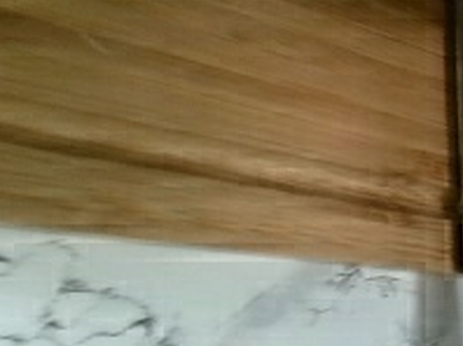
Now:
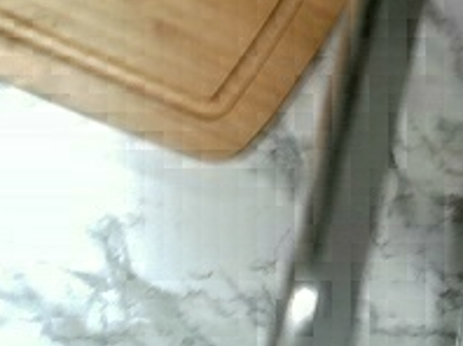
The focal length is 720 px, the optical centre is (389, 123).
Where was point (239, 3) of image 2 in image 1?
out of view
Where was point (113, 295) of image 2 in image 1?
out of view
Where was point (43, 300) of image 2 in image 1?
out of view
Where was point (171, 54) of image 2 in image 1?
out of view
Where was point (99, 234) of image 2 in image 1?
out of view
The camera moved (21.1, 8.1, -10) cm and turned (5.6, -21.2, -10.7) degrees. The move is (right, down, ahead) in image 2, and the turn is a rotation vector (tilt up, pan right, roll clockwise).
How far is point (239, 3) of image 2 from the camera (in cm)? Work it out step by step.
In image 1: out of view, so can't triangulate
Depth by eye ≈ 30.8 cm
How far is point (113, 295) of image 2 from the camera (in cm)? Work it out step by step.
In image 1: out of view, so can't triangulate
Depth by eye ≈ 29.7 cm
